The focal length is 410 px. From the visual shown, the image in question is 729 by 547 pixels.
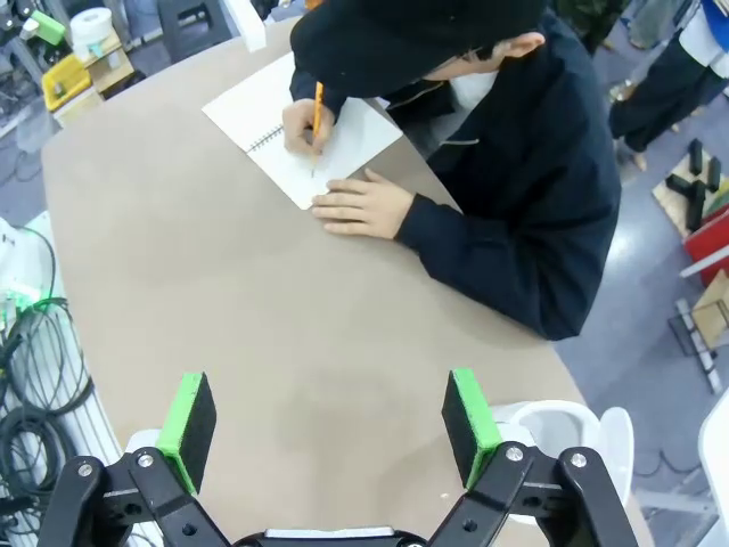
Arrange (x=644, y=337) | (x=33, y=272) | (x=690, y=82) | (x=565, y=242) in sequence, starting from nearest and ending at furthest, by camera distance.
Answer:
(x=565, y=242), (x=33, y=272), (x=690, y=82), (x=644, y=337)

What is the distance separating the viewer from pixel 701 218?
1.601m

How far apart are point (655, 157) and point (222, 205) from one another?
7.397 ft

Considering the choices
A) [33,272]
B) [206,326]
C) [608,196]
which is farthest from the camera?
[33,272]

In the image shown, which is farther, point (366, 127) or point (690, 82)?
point (690, 82)

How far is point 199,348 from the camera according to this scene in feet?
1.687

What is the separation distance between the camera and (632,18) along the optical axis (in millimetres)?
2049

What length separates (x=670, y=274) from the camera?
5.240ft

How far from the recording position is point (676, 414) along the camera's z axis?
4.640 ft

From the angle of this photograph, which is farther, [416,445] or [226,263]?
[226,263]

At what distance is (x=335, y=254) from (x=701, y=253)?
1947 millimetres

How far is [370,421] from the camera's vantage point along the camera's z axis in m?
0.501

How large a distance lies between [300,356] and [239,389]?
0.295 ft

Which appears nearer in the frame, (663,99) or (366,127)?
(366,127)

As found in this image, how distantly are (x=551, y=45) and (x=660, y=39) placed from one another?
308.1 centimetres

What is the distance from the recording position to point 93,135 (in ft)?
1.993

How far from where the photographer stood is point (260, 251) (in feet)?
1.835

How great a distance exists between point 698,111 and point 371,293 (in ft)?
9.761

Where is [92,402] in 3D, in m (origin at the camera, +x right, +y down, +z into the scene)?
(-0.488, 0.214, 0.605)

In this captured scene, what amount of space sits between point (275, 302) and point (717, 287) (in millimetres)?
1878

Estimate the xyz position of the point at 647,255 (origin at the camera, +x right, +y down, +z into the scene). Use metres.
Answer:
(1.312, -0.128, 1.614)

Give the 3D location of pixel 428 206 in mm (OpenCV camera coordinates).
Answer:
(83, -101, 536)

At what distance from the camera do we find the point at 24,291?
593 millimetres
